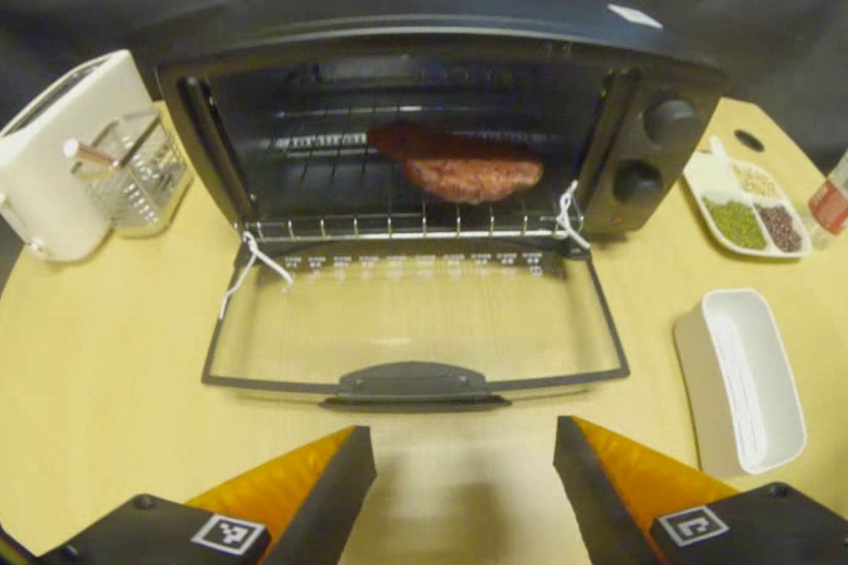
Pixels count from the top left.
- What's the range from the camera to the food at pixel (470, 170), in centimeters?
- The depth is 28.2 cm.
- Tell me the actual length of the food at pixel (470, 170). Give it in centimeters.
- Approximately 12.3 cm.
